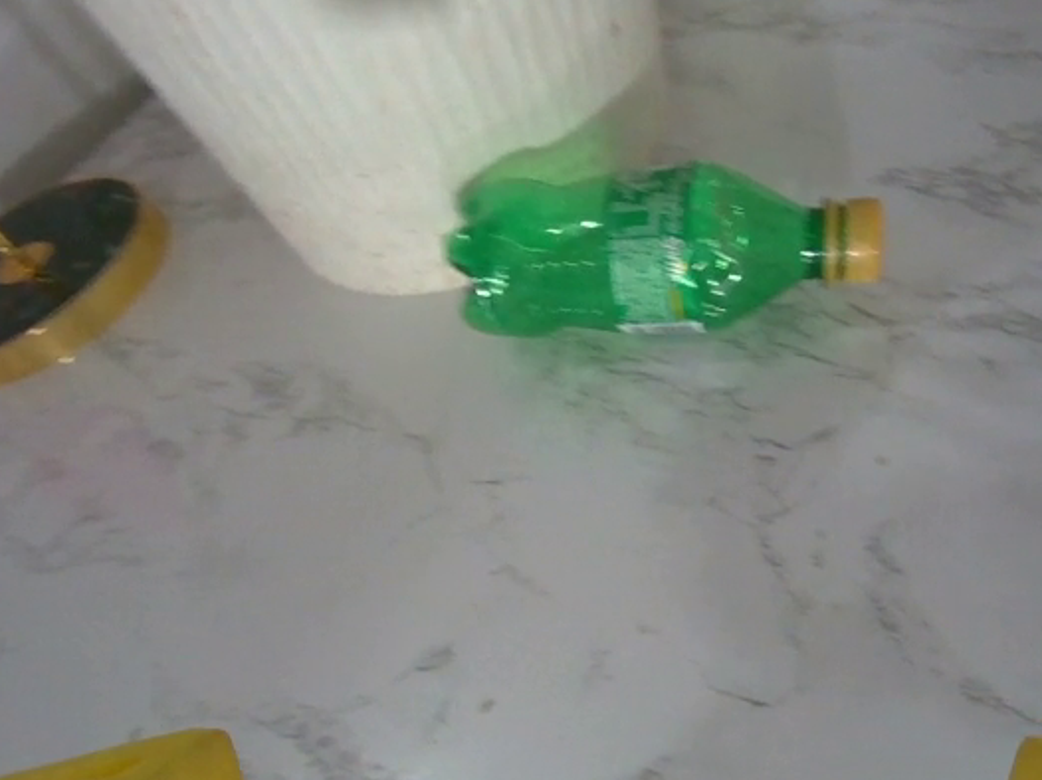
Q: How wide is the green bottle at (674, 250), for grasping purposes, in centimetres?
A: 5.8 cm
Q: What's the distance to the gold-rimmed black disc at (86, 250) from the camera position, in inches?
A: 17.2 in
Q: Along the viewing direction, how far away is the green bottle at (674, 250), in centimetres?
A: 27.1 cm
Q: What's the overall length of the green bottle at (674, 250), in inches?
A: 6.2 in
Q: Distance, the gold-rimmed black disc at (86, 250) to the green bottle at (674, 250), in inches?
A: 14.4 in
